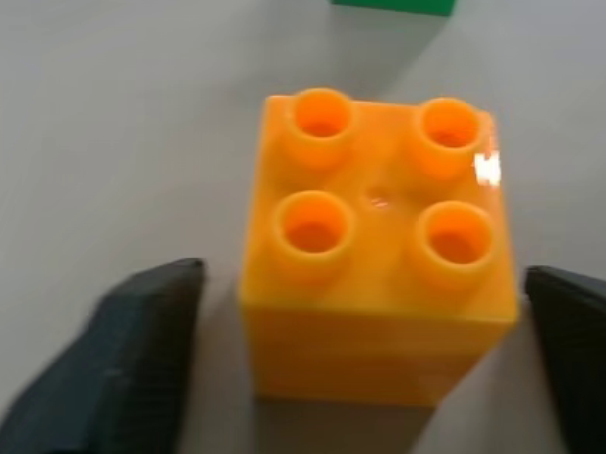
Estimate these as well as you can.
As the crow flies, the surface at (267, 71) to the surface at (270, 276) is 0.079 m.
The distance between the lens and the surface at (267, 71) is 0.137 m.
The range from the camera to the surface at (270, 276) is 0.071 m.
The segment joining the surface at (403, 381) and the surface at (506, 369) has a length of 0.023 m.
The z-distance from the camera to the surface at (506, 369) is 0.096 m.
